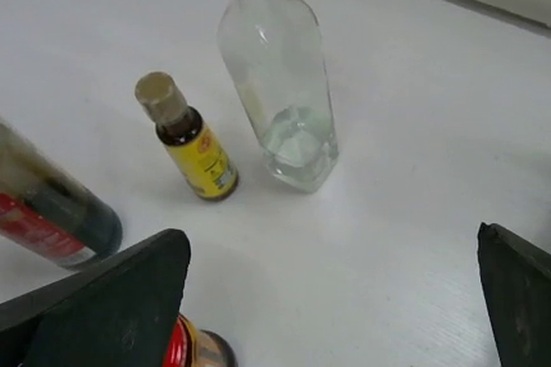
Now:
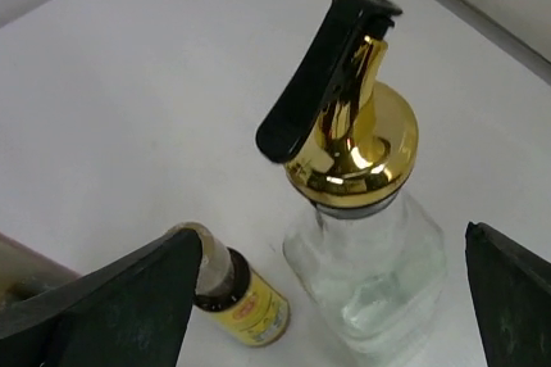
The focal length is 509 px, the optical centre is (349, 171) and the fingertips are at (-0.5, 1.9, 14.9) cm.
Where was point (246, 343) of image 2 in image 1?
[212, 194]
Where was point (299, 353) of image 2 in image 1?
[252, 196]
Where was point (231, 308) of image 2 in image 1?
[192, 141]
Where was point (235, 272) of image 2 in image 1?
[190, 113]
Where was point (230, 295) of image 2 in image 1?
[189, 130]
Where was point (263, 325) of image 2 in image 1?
[220, 167]
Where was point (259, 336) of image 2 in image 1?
[219, 180]
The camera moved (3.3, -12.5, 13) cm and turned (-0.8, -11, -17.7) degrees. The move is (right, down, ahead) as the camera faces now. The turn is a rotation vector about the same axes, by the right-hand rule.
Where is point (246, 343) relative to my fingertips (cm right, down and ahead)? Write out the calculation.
Match in image 1: (212, 194)
Lens distortion: small
With the camera's turn undone = (212, 194) rotated by (0.8, 11, 17.7) degrees = (312, 160)
Shift in y = 160 − 343 = -183 px
Pixels from centre = 160 − 171 = -11 px
Depth = (focal length × move down − pixels from centre × move ahead) / shift = (509 × (-12.5) − (-11) × 13) / (-183) = (-6362.5 − (-143)) / (-183) = -6219.5 / (-183) = 34.0 cm
Right of the camera = (x − centre x) × depth / focal length = (246 − 349) × 34.0 / 509 = -6.9 cm
Down from the camera = (y − centre y) × depth / focal length = (343 − 171) × 34.0 / 509 = 11.5 cm
Offset = (right, down, depth) − fingertips = (-6.9, 11.5, 34.0) − (-0.5, 1.9, 14.9) = (-6.4, 9.6, 19.1) cm
Would the fingertips close on that exact spot? no
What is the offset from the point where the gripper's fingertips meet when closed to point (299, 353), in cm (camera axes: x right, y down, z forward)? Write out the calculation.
Match in image 1: (252, 196)
Lens distortion: small
With the camera's turn undone = (252, 196) rotated by (0.8, 11, 17.7) degrees = (348, 173)
Shift in y = 173 − 353 = -180 px
Pixels from centre = 173 − 171 = 2 px
Depth = (focal length × move down − pixels from centre × move ahead) / shift = (509 × (-12.5) − 2 × 13) / (-180) = (-6362.5 − 26) / (-180) = -6388.5 / (-180) = 35.5 cm
Right of the camera = (x − centre x) × depth / focal length = (299 − 349) × 35.5 / 509 = -3.5 cm
Down from the camera = (y − centre y) × depth / focal length = (353 − 171) × 35.5 / 509 = 12.7 cm
Offset = (right, down, depth) − fingertips = (-3.5, 12.7, 35.5) − (-0.5, 1.9, 14.9) = (-3.0, 10.8, 20.6) cm
Would the fingertips close on that exact spot? no
